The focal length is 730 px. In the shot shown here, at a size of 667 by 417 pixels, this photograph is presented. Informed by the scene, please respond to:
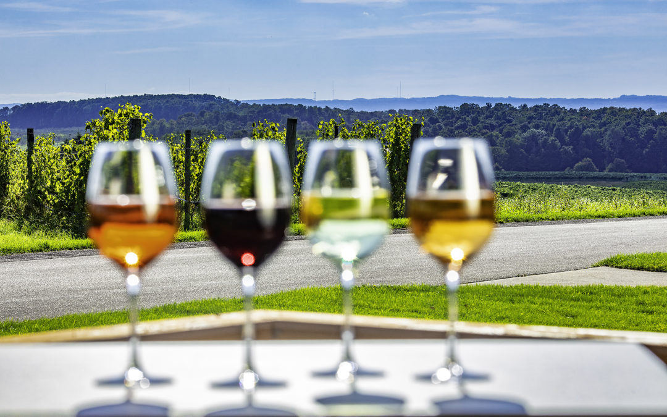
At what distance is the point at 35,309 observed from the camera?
8727 millimetres

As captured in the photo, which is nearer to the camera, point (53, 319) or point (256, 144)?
point (256, 144)

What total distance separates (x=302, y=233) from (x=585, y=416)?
16.2 metres

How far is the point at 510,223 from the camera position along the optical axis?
70.4 ft

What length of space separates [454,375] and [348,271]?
276 millimetres

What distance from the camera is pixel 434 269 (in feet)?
39.4

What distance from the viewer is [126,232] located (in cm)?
135

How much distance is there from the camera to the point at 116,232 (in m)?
1.35

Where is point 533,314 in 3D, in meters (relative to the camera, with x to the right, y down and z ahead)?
(2.16, 1.15, 7.83)

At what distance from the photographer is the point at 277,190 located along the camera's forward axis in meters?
1.32

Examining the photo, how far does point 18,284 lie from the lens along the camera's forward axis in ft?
34.3

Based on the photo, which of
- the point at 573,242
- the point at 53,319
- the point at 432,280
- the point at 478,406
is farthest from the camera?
the point at 573,242

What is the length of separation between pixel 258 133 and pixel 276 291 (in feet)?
41.0

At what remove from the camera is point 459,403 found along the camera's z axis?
3.96 ft

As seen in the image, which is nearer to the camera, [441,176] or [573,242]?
[441,176]

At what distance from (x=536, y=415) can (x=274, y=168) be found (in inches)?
23.7

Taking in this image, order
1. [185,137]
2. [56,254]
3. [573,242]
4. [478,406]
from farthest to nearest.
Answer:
[185,137]
[573,242]
[56,254]
[478,406]

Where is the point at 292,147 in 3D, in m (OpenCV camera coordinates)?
(-1.09, -1.63, 19.30)

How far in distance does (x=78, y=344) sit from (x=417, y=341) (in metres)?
0.77

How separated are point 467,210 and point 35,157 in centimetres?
2053

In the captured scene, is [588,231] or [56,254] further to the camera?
[588,231]

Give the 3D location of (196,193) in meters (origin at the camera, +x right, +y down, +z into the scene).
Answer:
(-3.89, -0.44, 20.62)

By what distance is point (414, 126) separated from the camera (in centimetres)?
2233
